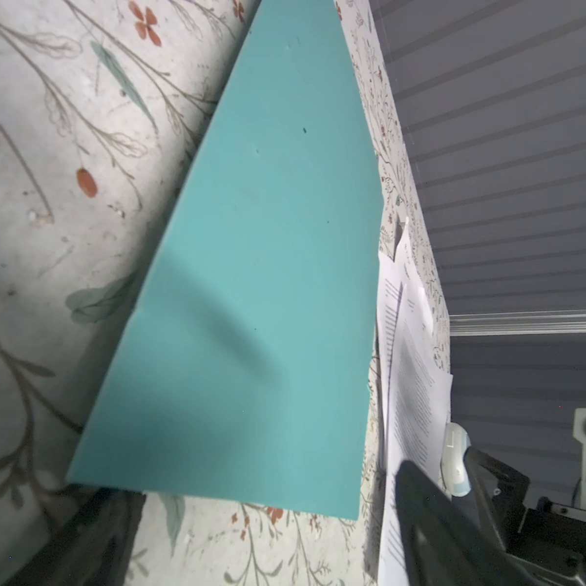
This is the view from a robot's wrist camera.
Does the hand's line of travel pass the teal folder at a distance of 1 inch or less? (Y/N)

Y.

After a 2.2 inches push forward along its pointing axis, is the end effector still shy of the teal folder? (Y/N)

N.

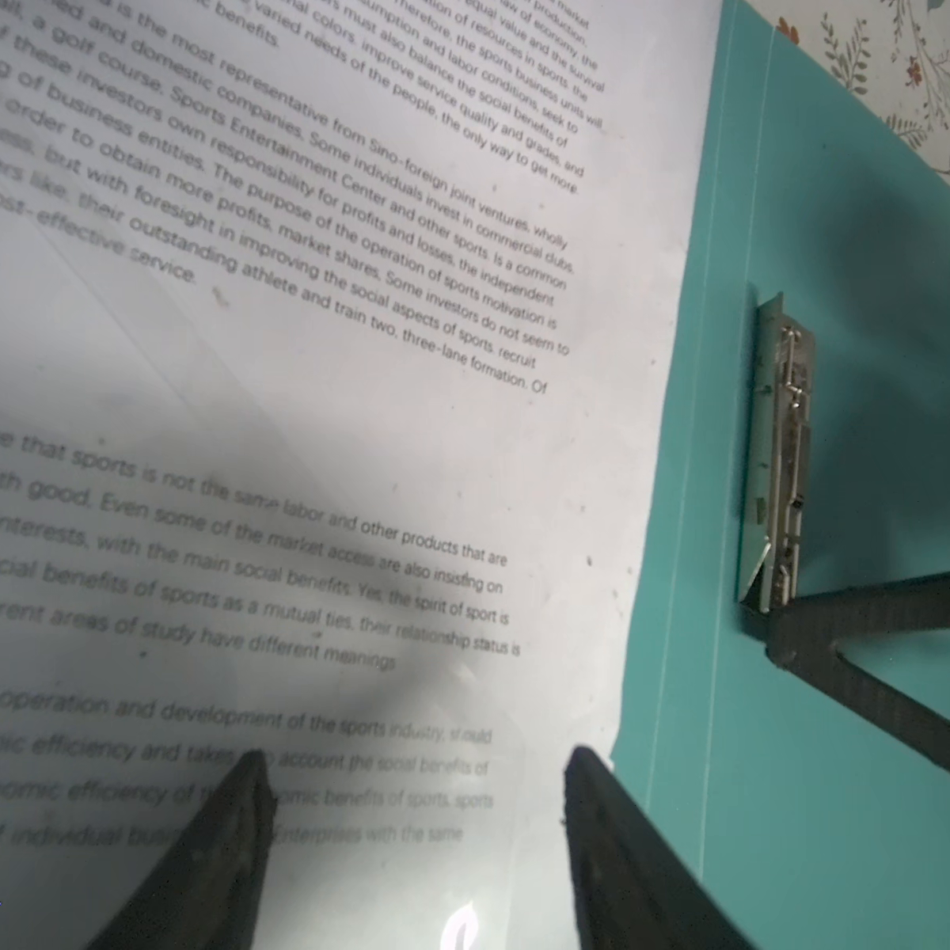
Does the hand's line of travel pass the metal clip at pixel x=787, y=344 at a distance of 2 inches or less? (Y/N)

N.

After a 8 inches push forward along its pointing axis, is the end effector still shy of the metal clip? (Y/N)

N.

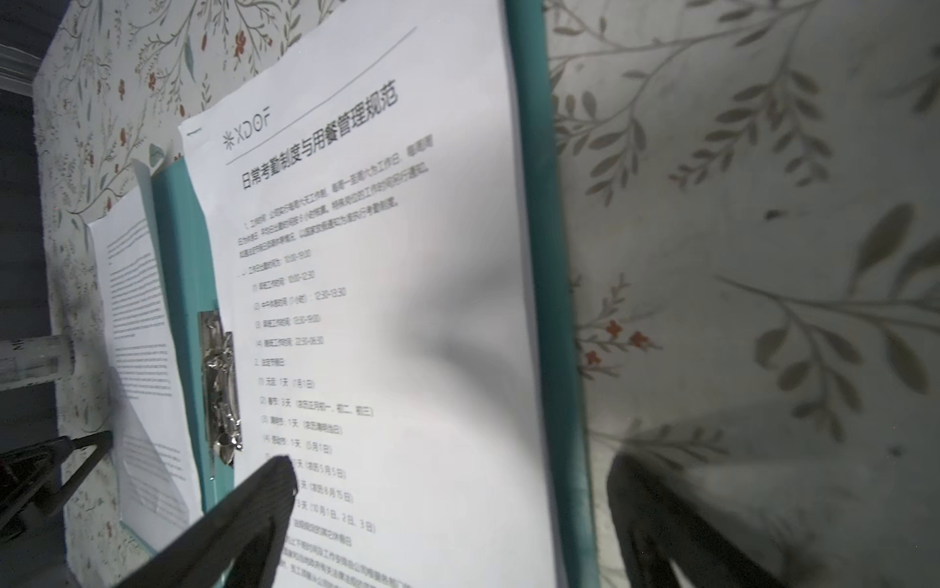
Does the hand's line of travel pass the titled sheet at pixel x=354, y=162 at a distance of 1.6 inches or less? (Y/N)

N.

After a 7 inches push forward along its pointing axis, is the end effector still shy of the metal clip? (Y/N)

N.

